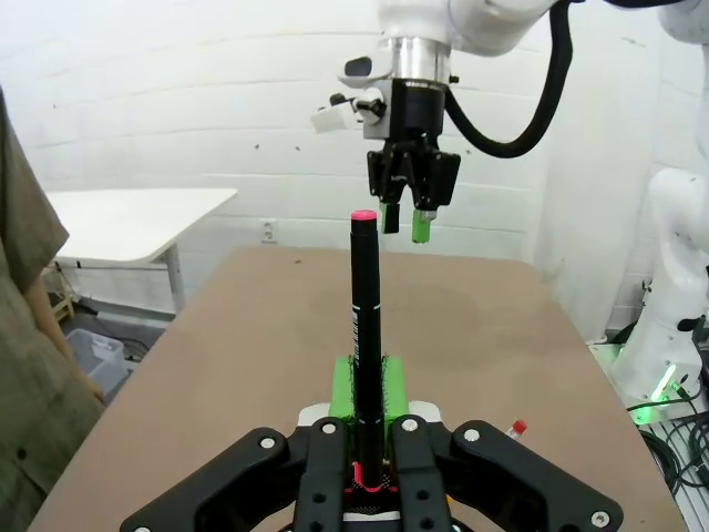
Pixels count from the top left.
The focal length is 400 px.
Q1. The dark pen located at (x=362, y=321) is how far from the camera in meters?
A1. 0.13

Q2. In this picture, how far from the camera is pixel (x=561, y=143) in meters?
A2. 1.42

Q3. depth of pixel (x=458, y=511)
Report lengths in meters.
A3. 0.29

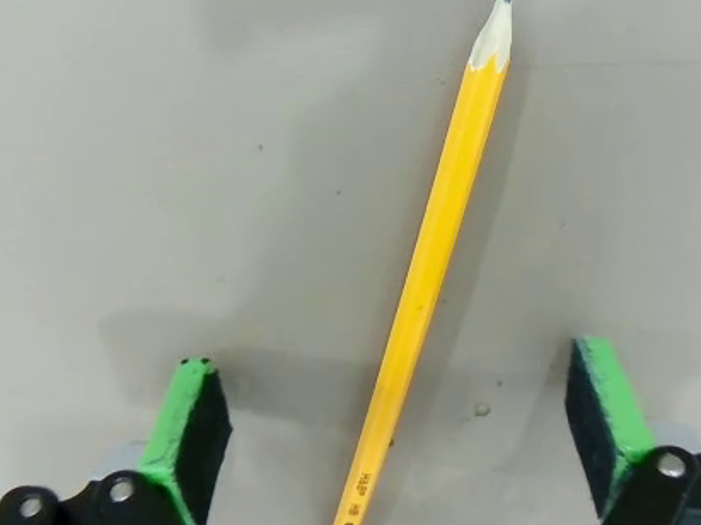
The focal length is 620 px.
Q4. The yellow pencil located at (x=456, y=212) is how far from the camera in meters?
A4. 0.13

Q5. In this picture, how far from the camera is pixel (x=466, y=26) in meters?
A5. 0.11

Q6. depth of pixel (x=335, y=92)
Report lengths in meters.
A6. 0.12

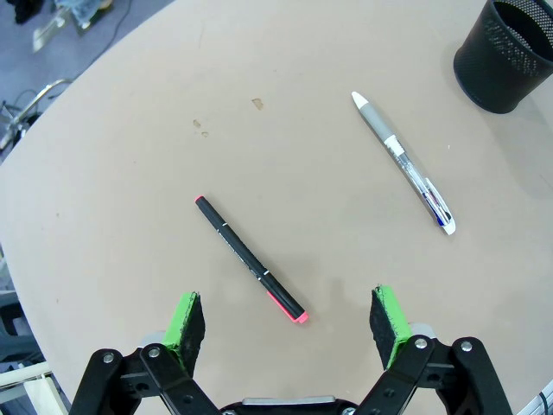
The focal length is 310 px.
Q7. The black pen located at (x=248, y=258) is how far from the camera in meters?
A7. 0.24

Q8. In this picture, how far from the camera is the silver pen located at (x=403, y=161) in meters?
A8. 0.23

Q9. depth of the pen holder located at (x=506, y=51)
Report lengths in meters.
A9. 0.16

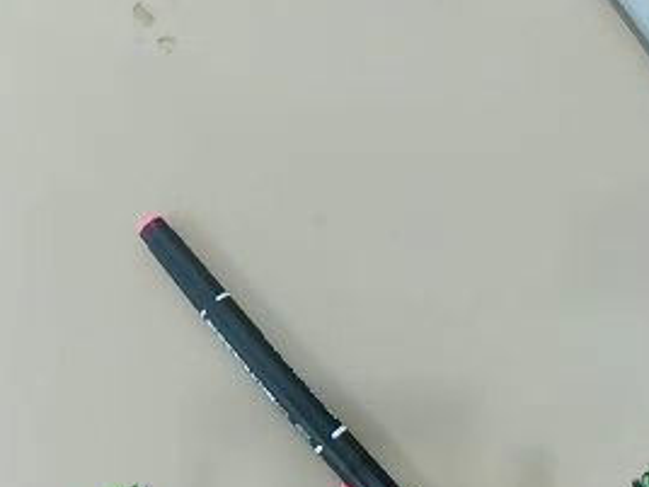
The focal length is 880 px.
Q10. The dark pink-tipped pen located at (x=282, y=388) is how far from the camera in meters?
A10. 0.24

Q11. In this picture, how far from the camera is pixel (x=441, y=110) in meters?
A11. 0.25

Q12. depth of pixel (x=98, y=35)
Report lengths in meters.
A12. 0.28

